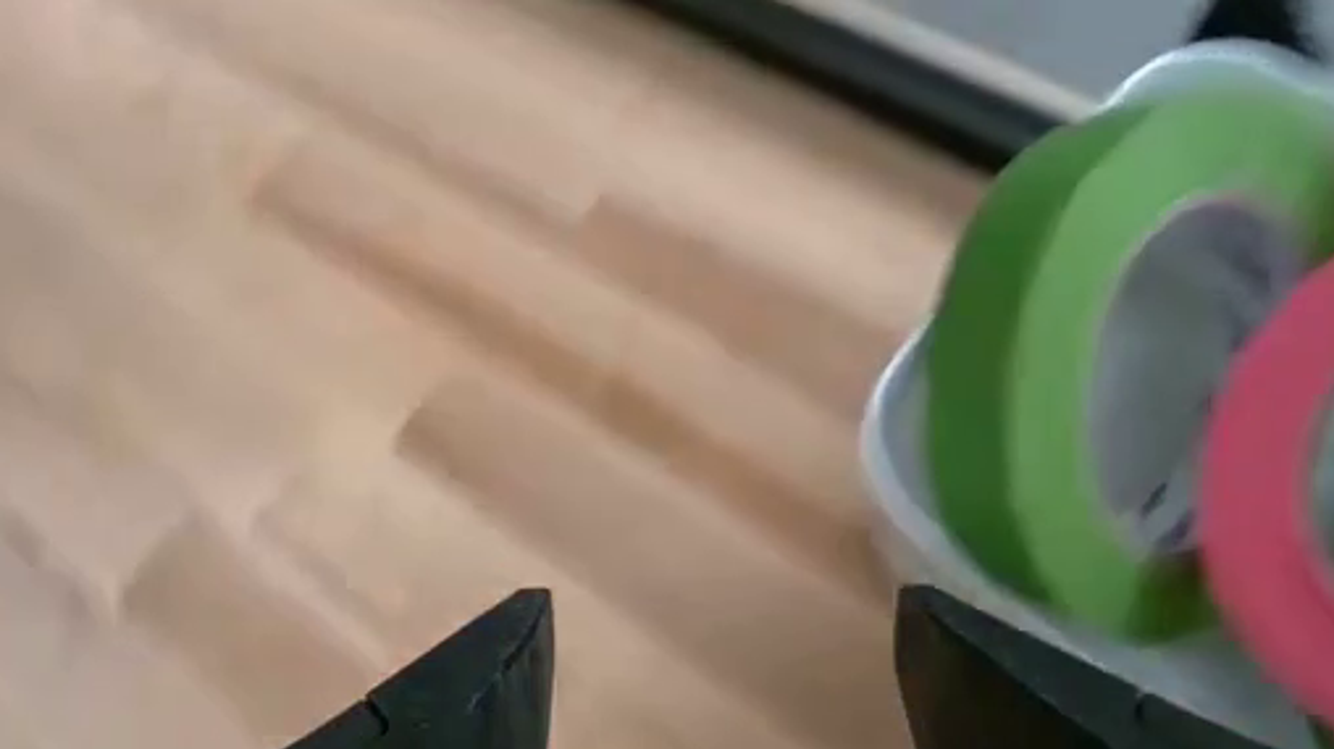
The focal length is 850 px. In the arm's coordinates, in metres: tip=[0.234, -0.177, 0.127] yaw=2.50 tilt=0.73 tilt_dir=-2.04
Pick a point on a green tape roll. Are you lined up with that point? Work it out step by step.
Green tape roll: pixel (1156, 222)
Spot straight below the gripper: (772, 711)
Error right in the picture ≈ 0.083 m
Error up in the picture ≈ 0.086 m
Picture right, in the arm's axes = (cos(yaw), sin(yaw)) = (cos(2.50), sin(2.50)) = (-0.801, 0.598)
Picture up, in the arm's axes = (-sin(yaw), cos(yaw)) = (-0.598, -0.801)
Move = error right × picture right + error up × picture up = 0.083 × (-0.801, 0.598) + 0.086 × (-0.598, -0.801) = (-0.118, -0.019) m
New position = tip + move = (0.234, -0.177) + (-0.118, -0.019) = (0.116, -0.196) m
Length of the move = √((-0.118)² + (-0.019)²) = 0.120 m
Lined up (within 0.02 m)? 0.120 ≥ 0.02, so no
